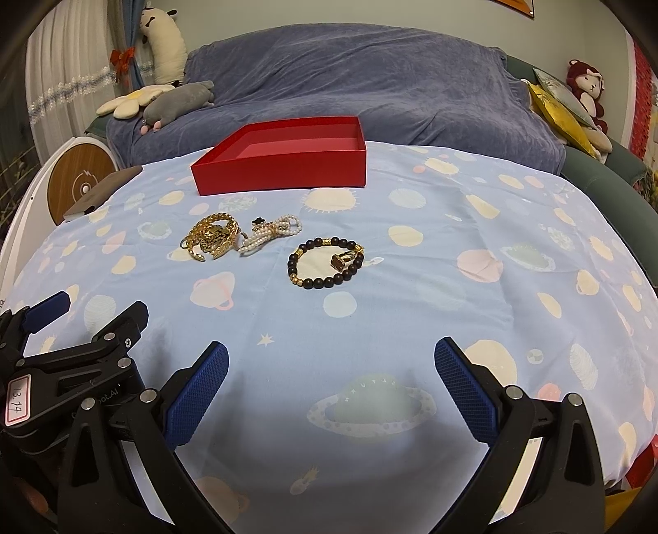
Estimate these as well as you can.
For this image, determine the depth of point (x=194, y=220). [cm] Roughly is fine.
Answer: 28 centimetres
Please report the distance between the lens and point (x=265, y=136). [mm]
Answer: 476 millimetres
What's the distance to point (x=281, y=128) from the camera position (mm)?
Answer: 466 millimetres
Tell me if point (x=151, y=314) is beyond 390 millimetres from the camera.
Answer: no
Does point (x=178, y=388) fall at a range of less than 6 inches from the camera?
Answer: yes
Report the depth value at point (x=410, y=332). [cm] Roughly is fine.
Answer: 16 centimetres
